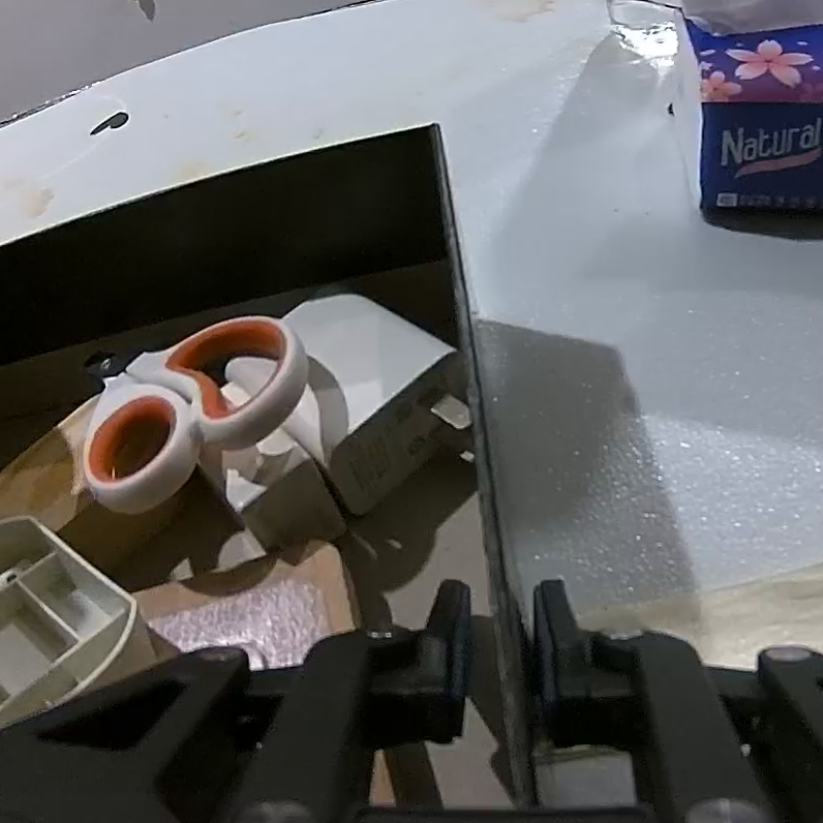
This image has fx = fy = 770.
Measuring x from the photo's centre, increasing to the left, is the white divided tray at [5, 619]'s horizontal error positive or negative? positive
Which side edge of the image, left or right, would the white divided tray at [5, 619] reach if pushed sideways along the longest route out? right
